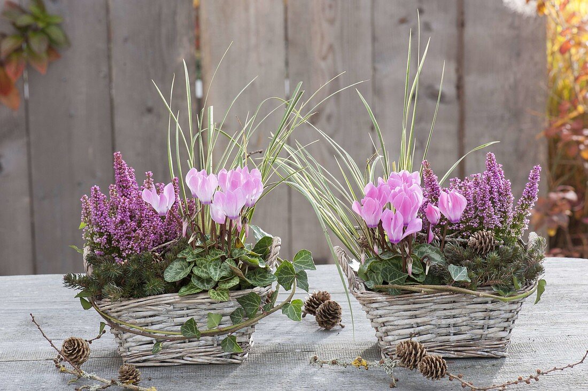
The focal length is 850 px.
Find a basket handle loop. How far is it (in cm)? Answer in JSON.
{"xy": [348, 270], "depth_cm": 112.8}
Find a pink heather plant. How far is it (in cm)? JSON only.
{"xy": [486, 200], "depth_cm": 107.9}
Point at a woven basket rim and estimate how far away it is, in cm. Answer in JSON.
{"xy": [437, 294], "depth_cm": 105.0}
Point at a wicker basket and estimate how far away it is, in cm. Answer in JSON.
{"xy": [436, 319], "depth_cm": 107.0}
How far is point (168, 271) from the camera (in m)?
1.06
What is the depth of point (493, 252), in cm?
106.2
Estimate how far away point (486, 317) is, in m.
1.08
